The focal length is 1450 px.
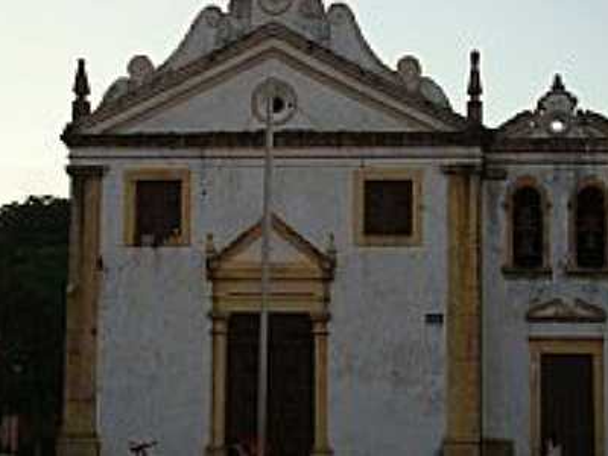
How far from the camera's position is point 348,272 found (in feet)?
96.1

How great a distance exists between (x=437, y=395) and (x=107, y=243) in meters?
7.42

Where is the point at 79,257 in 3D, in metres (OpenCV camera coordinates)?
(-4.62, 0.61, 29.77)

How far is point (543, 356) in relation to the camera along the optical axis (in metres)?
29.0

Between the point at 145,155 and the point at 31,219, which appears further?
the point at 31,219

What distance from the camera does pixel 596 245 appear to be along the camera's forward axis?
29432 millimetres

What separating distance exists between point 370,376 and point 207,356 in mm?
3294

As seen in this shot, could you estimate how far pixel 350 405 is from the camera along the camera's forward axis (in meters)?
28.9

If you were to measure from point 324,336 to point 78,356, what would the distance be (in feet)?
16.5

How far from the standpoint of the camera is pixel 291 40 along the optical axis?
29.8 m

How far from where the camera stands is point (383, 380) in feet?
94.7

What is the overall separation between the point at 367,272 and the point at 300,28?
565 centimetres

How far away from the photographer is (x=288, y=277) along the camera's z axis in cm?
2930

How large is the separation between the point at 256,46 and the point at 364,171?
3429mm

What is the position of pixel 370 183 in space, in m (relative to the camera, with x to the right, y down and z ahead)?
(1.35, -0.92, 29.62)

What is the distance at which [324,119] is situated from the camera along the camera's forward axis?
97.6 feet

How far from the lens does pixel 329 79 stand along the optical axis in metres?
29.8

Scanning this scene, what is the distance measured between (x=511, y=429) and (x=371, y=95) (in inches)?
287

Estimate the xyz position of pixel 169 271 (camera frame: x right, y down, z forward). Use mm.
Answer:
(-2750, 886, 29583)

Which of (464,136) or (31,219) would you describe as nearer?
(464,136)
